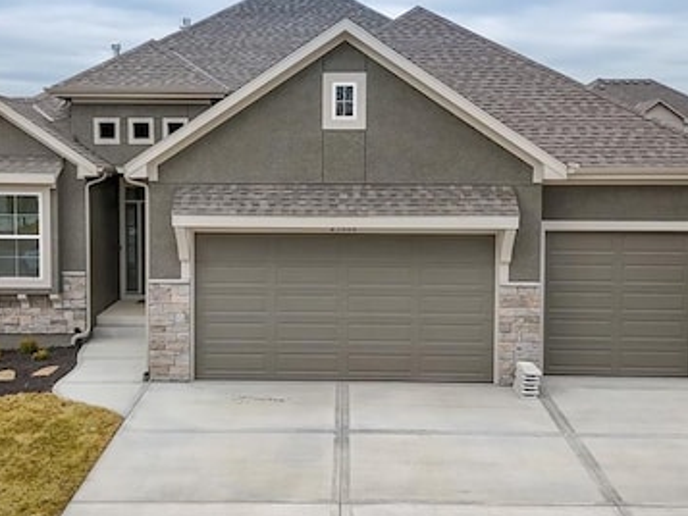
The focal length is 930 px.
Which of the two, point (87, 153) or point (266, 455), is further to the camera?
point (87, 153)

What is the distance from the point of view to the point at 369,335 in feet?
44.3

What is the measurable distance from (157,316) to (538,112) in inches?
273

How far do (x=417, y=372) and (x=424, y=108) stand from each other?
12.5 ft

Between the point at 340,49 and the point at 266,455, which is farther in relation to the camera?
the point at 340,49

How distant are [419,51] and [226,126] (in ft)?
17.0

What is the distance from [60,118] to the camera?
17.9 metres

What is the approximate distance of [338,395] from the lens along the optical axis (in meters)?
12.9

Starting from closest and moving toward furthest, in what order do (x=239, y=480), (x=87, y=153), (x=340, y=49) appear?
1. (x=239, y=480)
2. (x=340, y=49)
3. (x=87, y=153)

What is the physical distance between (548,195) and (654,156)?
65.1 inches

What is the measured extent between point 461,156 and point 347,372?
3523 millimetres

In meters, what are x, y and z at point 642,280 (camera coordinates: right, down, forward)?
(4.42, 0.32, 13.98)

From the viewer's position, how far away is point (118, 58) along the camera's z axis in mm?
17866

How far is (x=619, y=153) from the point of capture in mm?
13954

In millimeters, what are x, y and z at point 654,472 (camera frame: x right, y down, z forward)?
(3284, 2275, 10075)

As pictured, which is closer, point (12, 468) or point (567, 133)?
point (12, 468)

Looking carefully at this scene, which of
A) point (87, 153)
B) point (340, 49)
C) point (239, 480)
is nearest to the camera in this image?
point (239, 480)

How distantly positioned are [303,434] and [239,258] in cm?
325

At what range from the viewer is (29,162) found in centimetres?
1525

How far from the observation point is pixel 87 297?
1555cm

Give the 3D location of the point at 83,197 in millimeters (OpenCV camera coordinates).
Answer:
(-4401, -1026, 15489)

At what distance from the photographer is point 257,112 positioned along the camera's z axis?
1324 centimetres

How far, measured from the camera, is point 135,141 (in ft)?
57.0
